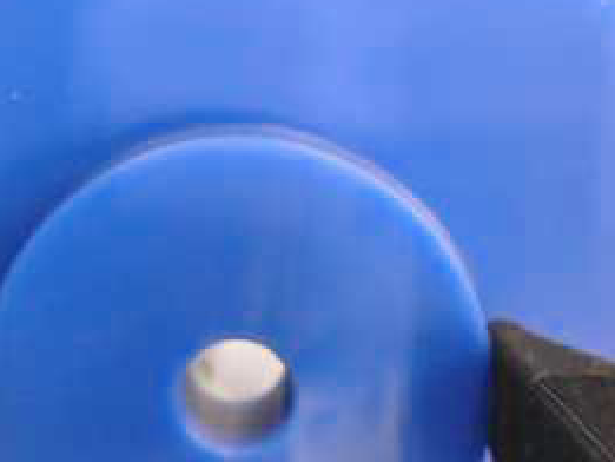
The estimated depth of point (x=528, y=298) from the camera is 6.5 inches.
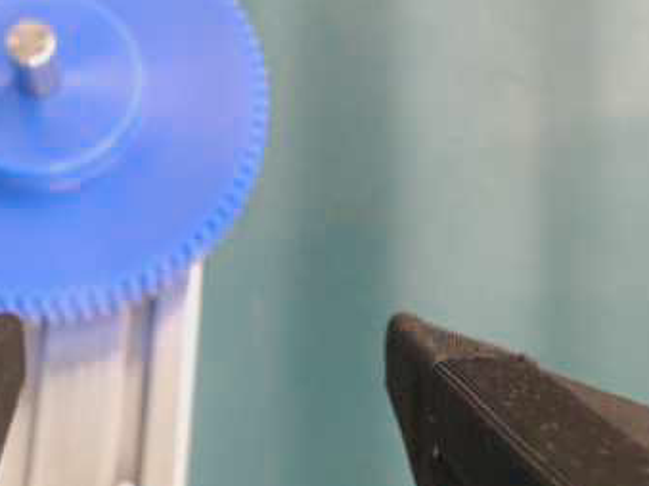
The estimated depth of the gear located at (x=44, y=110) from the camera is 11.7 inches.
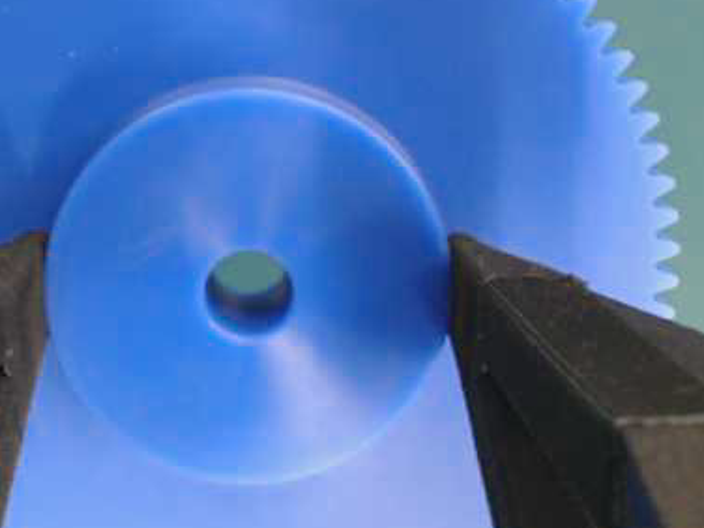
The estimated depth of point (x=274, y=416) from the camera is 6.3 inches.
